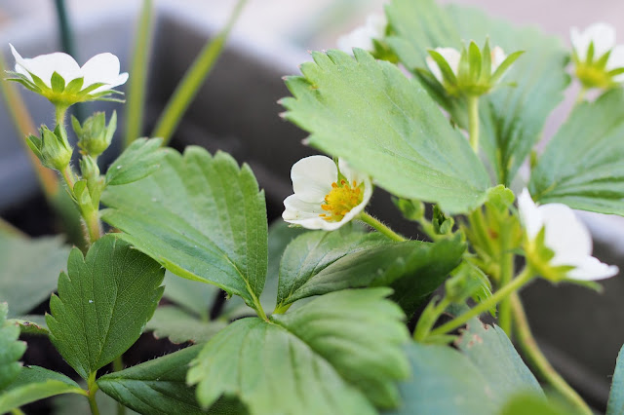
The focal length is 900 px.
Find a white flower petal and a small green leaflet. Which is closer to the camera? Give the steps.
White flower petal: pixel (48, 65), depth ~ 18.4 cm
Small green leaflet: pixel (310, 357), depth ~ 16.4 cm
Compare the depths: 16.4 < 18.4
Closer to the camera: small green leaflet
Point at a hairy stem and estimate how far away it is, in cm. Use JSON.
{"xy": [487, 302], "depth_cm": 17.0}
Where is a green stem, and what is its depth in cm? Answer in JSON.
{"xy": [505, 279], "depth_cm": 21.6}
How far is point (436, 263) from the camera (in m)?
0.172
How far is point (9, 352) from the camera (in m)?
0.173
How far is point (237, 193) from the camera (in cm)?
20.7
